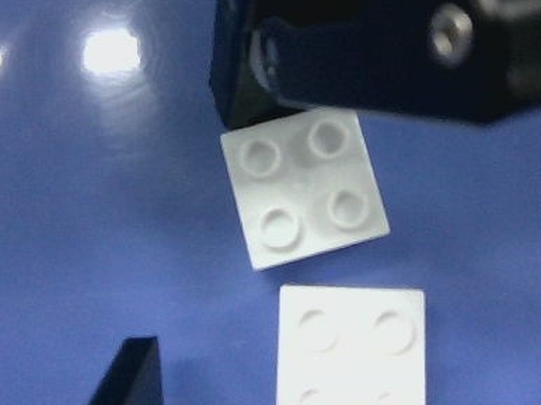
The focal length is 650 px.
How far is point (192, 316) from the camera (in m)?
0.160
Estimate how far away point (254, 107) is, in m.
0.144
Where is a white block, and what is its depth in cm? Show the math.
Position in the image: (351, 344)
Edges: (277, 363), (424, 368)
Apparent span = sqrt((424 - 277)**2 + (368 - 363)**2) = 147 px
Actual span ~ 3.1 cm
Distance = focal length * actual span / apparent span = 650 * 3.1 / 147 = 13.7 cm
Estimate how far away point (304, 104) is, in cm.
9.9
